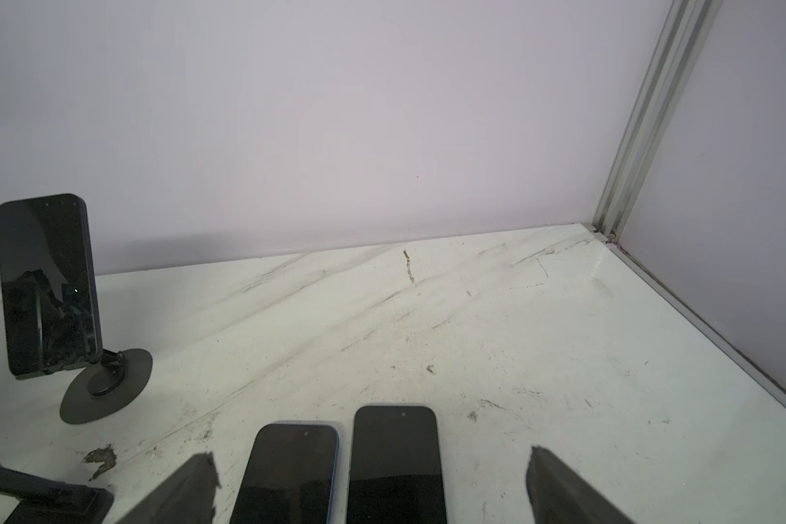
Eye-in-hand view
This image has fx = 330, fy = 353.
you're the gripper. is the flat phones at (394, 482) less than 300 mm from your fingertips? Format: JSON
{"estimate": true}
